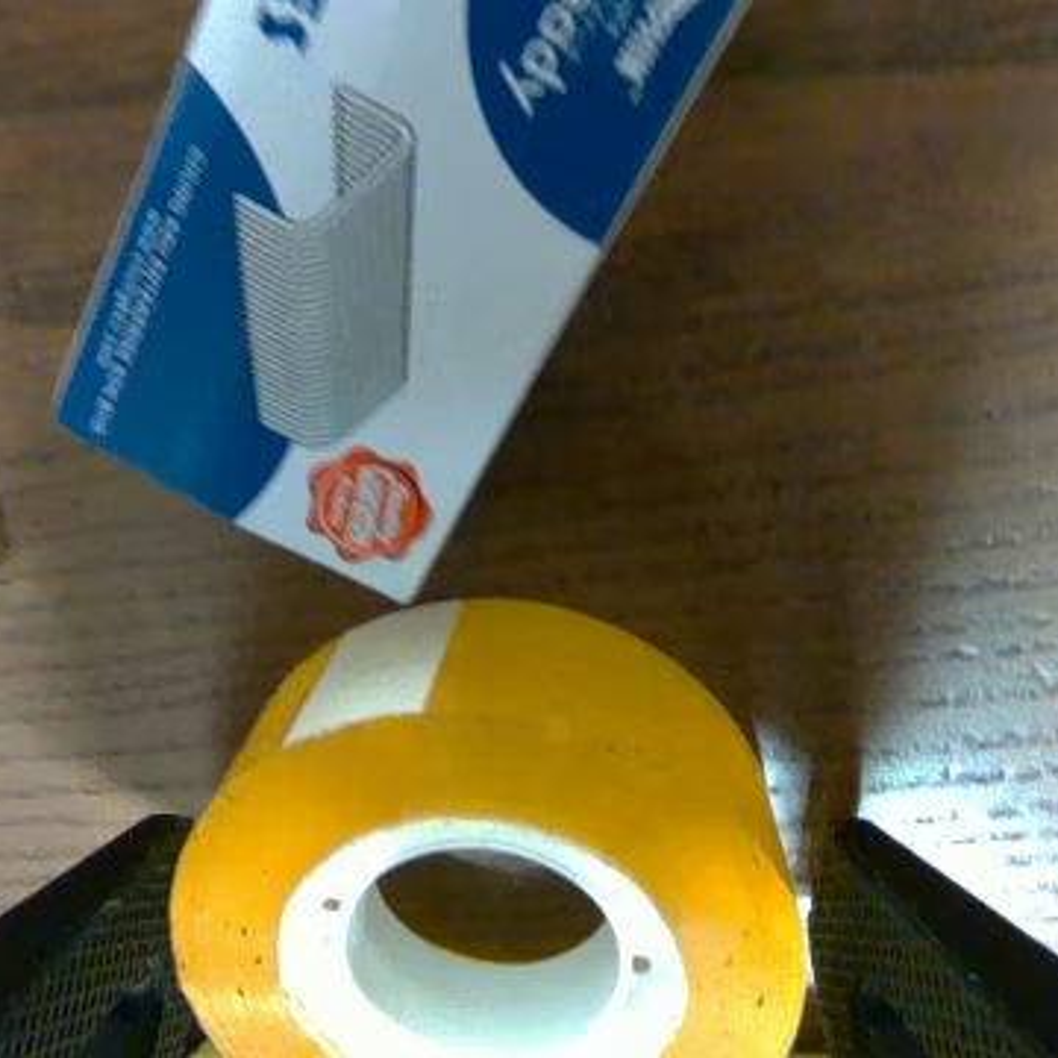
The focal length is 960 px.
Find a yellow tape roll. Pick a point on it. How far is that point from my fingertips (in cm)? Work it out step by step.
Where the fingertips would meet: at (491, 868), depth ≈ 9.5 cm
Yellow tape roll: at (483, 730), depth ≈ 7.3 cm
Ahead = object depth - fingertip depth = 7.3 - 9.5 = -2.2 cm
Right of the fingertips ≈ 0.0 cm
Down from the fingertips ≈ -1.8 cm
Total distance = sqrt(ahead^2 + right^2 + down^2) = sqrt((-2.2)^2 + 0.0^2 + (-1.8)^2) = 2.8 cm
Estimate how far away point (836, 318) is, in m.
0.077
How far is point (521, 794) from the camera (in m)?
0.073
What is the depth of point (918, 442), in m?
0.080
